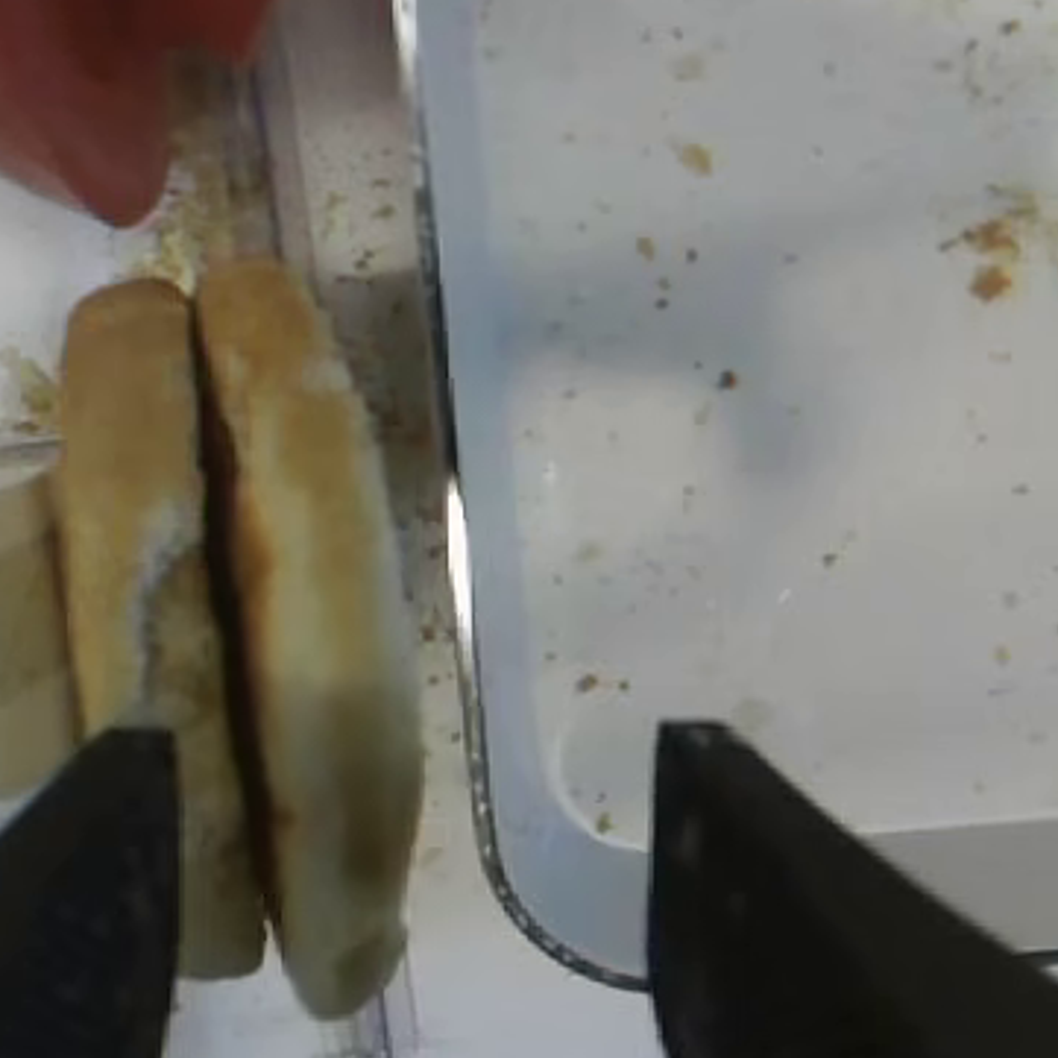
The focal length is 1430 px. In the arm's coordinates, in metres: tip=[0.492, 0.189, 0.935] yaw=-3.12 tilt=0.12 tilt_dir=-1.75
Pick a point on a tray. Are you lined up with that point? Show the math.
Tray: pixel (871, 446)
Where the gripper would land: (411, 758)
Gap right in the picture ≈ 0.075 m
Gap up in the picture ≈ 0.008 m
Picture right, in the arm's axes = (cos(yaw), sin(yaw)) = (cos(-3.12), sin(-3.12)) = (-1.000, -0.022)
Picture up, in the arm's axes = (-sin(yaw), cos(yaw)) = (0.022, -1.000)
Move = gap right * picture right + gap up * picture up = 0.075 * (-1.000, -0.022) + 0.008 * (0.022, -1.000) = (-0.075, -0.010) m
Target = tip + move = (0.492, 0.189) + (-0.075, -0.010) = (0.417, 0.179) m
Distance to move = sqrt((-0.075)^2 + (-0.010)^2) = 0.076 m
Lined up (within 0.02 m)? 0.076 >= 0.02, so no
